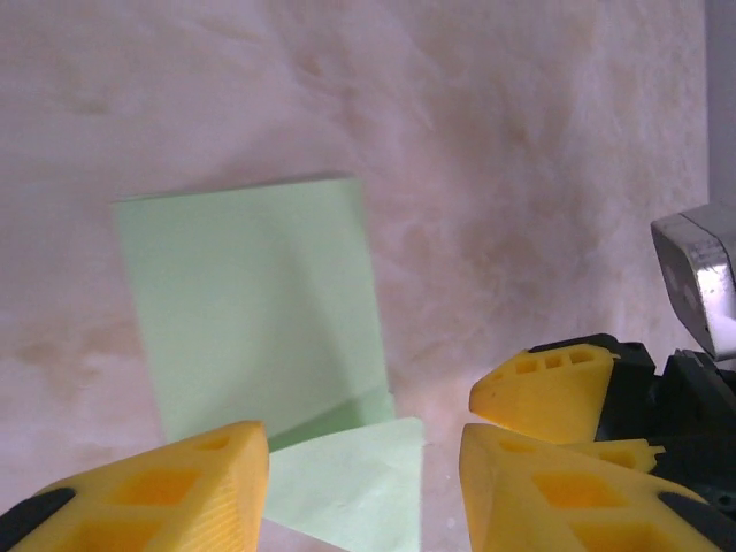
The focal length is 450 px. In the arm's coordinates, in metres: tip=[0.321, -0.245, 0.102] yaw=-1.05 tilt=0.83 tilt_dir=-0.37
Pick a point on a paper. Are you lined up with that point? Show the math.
Paper: pixel (253, 311)
Spot straight below the gripper: (204, 379)
Offset right in the image ≈ 0.018 m
Offset up in the image ≈ 0.024 m
Image right, in the arm's axes = (cos(yaw), sin(yaw)) = (cos(-1.05), sin(-1.05)) = (0.498, -0.867)
Image up, in the arm's axes = (-sin(yaw), cos(yaw)) = (0.867, 0.498)
Move = offset right * image right + offset up * image up = 0.018 * (0.498, -0.867) + 0.024 * (0.867, 0.498) = (0.030, -0.004) m
New position = tip + move = (0.321, -0.245) + (0.030, -0.004) = (0.351, -0.249) m
Length of the move = sqrt(0.030^2 + (-0.004)^2) = 0.030 m
Lined up (within 0.02 m)? 0.030 >= 0.02, so no
